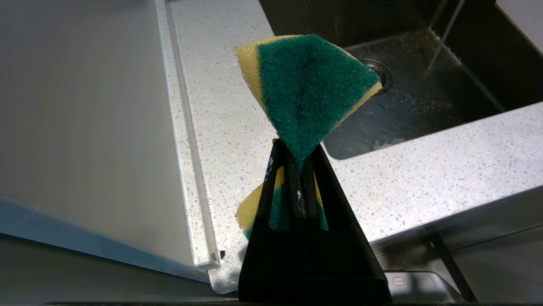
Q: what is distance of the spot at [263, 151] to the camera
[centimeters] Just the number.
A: 32.7
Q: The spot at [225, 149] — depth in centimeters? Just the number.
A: 32.8
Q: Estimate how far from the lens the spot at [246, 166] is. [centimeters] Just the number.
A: 31.9
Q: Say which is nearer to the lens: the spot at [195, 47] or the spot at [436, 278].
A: spot at [195, 47]
